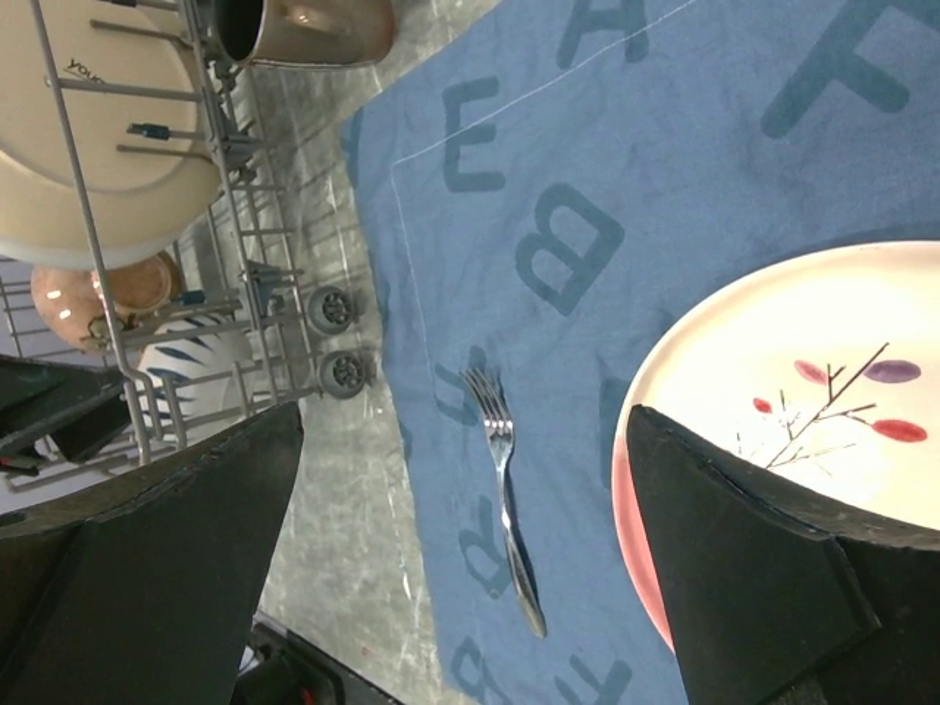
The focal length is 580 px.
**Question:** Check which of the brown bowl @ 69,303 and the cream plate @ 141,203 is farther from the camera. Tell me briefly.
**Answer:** That's the brown bowl.

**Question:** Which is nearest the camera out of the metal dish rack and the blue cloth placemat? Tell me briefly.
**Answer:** Should be the blue cloth placemat.

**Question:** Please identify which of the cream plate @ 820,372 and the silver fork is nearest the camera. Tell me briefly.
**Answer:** The cream plate is closer.

